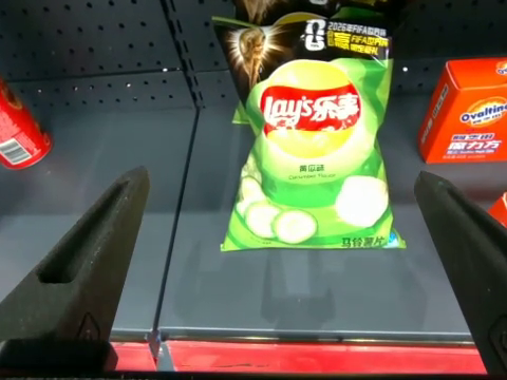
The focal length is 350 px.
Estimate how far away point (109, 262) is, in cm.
8.8
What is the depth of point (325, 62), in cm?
26.2
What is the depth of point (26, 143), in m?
0.417
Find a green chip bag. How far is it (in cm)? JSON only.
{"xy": [310, 64], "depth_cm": 26.2}
